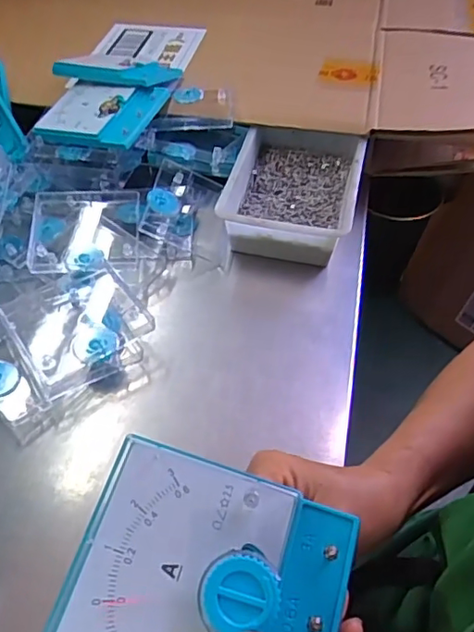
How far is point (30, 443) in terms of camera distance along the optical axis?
407 millimetres

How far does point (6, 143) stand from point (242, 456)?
1.411ft

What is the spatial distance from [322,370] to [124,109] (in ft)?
1.077

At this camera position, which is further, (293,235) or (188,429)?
(293,235)

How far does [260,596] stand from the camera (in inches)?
8.78

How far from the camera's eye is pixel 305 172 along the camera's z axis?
584mm

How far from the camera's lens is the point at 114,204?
548 mm

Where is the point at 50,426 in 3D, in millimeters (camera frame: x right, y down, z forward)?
(-143, 84, 417)

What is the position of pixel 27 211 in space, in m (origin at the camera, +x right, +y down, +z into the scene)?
(-0.218, -0.109, 0.567)

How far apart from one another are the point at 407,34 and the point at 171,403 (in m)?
0.589

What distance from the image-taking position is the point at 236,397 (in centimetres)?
43.3

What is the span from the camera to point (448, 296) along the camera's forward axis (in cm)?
137.2

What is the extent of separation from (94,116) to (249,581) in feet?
1.536

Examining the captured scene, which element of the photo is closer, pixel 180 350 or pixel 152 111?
pixel 180 350

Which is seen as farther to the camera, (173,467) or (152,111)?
(152,111)

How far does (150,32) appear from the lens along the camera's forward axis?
727mm

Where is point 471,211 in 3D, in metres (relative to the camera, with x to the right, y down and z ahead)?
(0.533, -0.238, 1.283)

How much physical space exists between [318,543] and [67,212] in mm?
412

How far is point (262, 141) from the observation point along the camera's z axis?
60.2cm

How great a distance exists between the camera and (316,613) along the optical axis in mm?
236

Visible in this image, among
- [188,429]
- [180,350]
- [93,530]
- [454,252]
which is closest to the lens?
[93,530]

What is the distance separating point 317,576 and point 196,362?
22.9cm

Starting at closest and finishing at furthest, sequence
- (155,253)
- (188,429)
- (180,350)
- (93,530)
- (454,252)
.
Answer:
1. (93,530)
2. (188,429)
3. (180,350)
4. (155,253)
5. (454,252)
